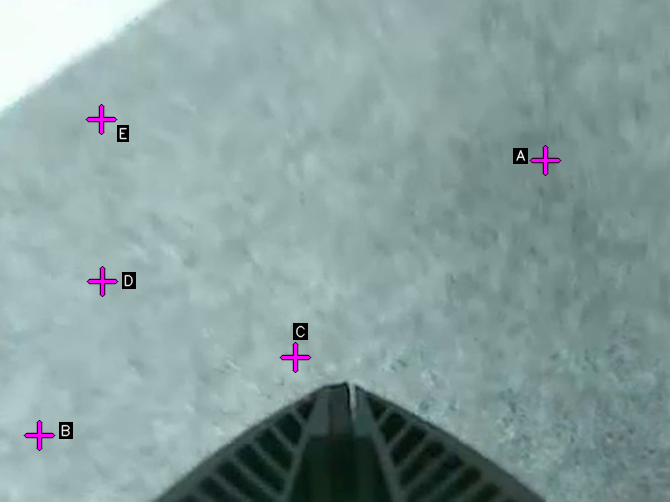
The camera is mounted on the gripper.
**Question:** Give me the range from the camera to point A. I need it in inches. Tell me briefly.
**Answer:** It's about 10.4 inches away.

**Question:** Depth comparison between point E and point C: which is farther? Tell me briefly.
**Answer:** Farther: point E

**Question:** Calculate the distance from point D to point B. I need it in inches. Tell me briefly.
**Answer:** About 2.2 inches, straight-line.

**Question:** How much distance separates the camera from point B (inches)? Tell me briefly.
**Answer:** Estimated at 11.4 inches.

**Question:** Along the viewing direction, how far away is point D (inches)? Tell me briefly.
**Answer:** Point D sits about 11.7 inches away.

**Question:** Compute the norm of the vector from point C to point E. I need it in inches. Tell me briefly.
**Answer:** 4.7 inches or so.

